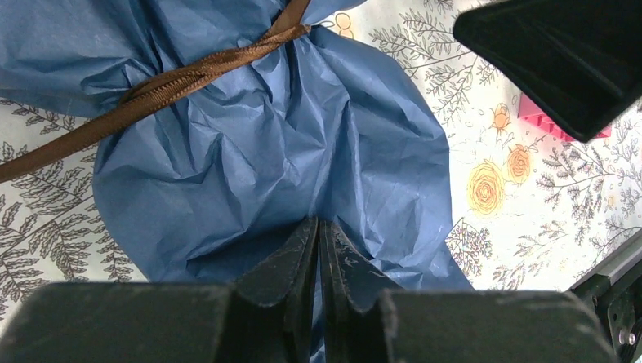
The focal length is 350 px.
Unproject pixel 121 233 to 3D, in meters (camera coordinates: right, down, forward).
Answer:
(-0.070, 0.018, 0.123)

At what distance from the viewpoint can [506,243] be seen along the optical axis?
247mm

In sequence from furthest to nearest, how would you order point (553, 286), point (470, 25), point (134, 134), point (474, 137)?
point (553, 286) > point (474, 137) > point (470, 25) > point (134, 134)

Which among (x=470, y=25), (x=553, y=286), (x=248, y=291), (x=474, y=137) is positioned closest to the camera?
(x=248, y=291)

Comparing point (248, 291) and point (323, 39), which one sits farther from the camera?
point (323, 39)

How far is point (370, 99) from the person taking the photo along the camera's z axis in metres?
0.143

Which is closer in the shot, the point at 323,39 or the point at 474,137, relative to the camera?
the point at 323,39

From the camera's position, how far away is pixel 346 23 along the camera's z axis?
0.626ft

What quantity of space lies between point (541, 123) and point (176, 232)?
0.267m

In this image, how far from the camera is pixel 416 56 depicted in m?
0.213

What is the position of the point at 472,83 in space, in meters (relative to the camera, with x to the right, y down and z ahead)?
(0.102, -0.066, 0.236)

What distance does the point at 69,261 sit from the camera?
0.426 ft

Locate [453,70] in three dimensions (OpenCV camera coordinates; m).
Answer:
(0.086, -0.072, 0.228)

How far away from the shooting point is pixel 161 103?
11.6cm

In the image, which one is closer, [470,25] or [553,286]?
[470,25]

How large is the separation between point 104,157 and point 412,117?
4.69 inches

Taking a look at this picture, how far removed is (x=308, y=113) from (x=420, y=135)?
5.3 centimetres

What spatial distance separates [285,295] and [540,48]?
5.78 inches

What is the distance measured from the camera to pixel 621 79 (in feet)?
0.423

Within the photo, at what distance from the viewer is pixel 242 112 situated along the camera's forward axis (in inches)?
4.98

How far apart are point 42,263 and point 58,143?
0.046 m

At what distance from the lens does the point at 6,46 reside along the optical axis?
11.0cm

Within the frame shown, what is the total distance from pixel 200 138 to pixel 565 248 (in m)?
0.298
